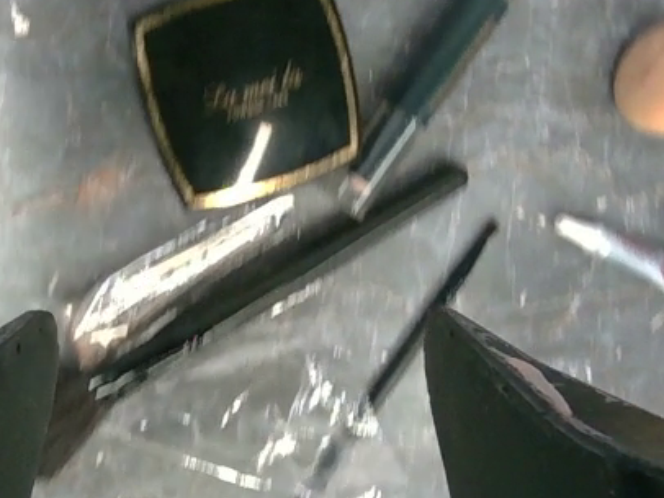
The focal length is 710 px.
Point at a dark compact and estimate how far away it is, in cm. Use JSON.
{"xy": [247, 80], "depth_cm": 21.6}
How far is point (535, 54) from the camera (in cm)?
25.5
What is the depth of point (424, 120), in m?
0.237
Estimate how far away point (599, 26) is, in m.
0.257
